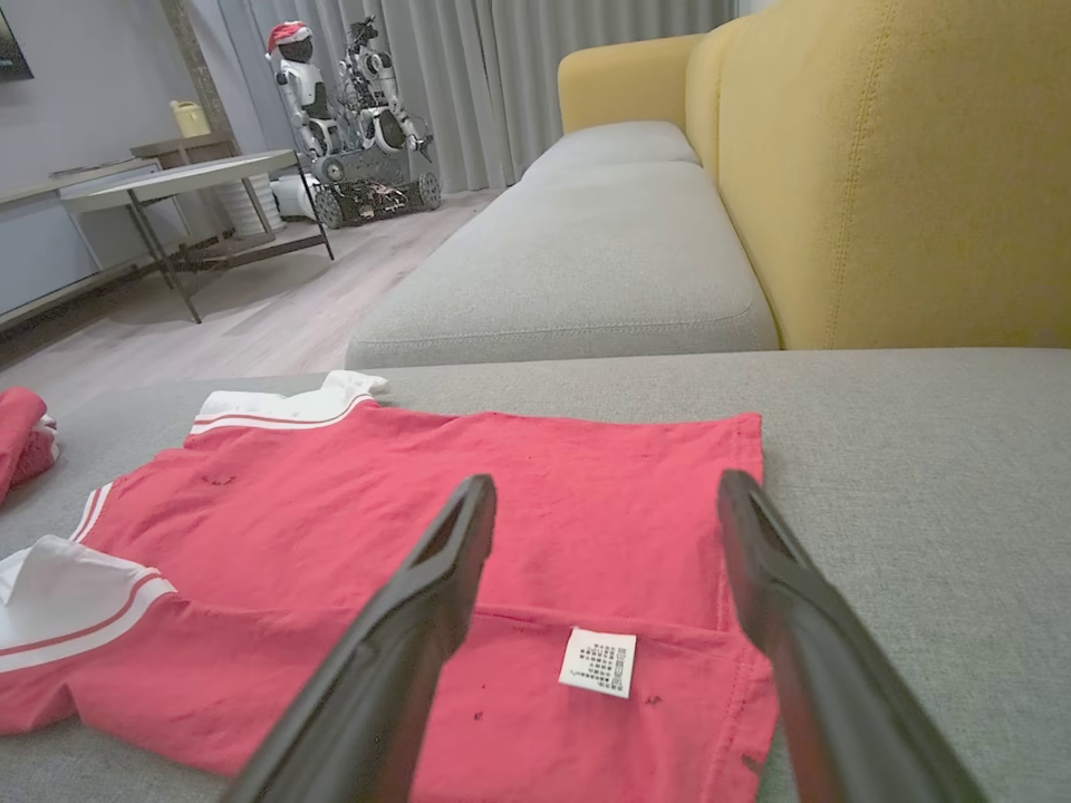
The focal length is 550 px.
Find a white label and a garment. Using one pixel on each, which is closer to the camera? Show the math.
White label: pixel (595, 670), depth ≈ 20.8 cm
Garment: pixel (158, 622), depth ≈ 25.1 cm
Comparison: 20.8 < 25.1
Closer: white label
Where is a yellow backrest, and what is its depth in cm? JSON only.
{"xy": [947, 129], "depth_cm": 45.9}
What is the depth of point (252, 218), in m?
3.008
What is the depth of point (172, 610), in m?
0.250
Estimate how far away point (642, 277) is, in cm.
70.9
